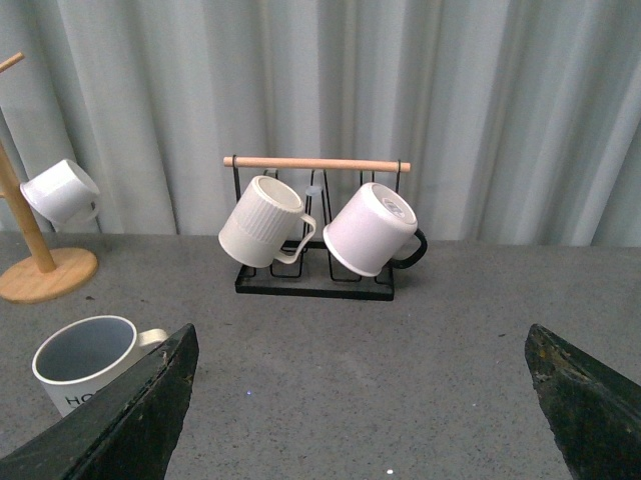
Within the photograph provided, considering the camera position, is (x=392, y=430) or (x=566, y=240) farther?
(x=566, y=240)

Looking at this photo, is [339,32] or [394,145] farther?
[394,145]

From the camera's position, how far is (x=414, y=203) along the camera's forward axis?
28.14 inches

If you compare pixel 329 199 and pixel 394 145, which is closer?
pixel 329 199

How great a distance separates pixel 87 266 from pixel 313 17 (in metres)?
0.497

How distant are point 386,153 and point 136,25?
40.4 centimetres

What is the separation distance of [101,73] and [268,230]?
339 mm

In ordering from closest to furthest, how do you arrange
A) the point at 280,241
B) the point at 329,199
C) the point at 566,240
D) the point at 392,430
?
the point at 392,430
the point at 280,241
the point at 329,199
the point at 566,240

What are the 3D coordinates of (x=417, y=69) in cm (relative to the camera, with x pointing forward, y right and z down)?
(59.0, 14.3, -26.1)

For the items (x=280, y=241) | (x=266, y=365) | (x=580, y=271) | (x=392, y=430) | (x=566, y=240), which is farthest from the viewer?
(x=566, y=240)

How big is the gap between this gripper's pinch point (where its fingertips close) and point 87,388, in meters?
0.311

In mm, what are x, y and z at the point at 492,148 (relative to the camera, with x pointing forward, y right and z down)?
(644, 277, -157)

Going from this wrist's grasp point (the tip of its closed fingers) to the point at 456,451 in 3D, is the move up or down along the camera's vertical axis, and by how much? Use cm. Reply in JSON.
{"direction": "down", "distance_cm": 16.9}

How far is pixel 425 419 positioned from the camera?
394 millimetres

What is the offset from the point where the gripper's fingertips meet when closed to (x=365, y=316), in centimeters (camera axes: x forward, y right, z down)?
(42.7, 5.0, 7.2)

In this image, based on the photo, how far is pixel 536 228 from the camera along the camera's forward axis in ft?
2.261

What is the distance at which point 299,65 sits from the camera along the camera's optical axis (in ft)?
1.876

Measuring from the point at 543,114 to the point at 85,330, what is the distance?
0.662 meters

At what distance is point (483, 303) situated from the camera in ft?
1.806

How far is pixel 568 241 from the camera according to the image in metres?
0.703

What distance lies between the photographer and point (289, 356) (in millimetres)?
467

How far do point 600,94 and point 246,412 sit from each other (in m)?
0.660

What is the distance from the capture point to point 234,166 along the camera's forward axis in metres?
0.550

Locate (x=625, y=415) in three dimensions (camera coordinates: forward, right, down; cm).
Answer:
(7.0, 5.4, 3.0)

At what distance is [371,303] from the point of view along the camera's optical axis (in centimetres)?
55.2

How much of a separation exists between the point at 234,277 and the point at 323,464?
319 millimetres

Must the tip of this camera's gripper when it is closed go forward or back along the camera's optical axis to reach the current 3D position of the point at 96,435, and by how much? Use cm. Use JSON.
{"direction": "back", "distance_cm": 3.8}
